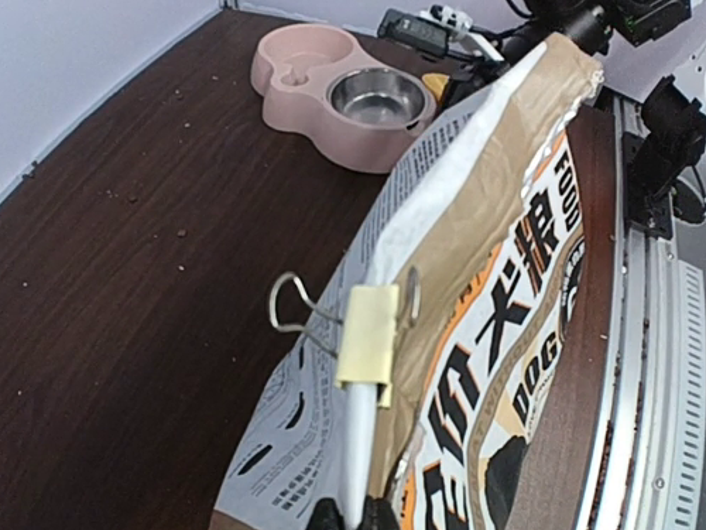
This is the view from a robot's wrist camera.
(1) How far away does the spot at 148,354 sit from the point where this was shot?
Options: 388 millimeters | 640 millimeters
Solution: 388 millimeters
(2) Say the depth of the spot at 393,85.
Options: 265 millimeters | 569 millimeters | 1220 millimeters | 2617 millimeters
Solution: 569 millimeters
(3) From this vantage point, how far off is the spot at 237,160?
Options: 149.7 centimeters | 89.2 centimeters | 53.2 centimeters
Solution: 53.2 centimeters
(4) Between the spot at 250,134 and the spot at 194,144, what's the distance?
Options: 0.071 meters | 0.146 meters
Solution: 0.071 meters
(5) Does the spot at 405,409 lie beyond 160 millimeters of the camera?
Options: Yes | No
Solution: No
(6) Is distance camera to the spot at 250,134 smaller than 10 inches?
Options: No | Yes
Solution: No
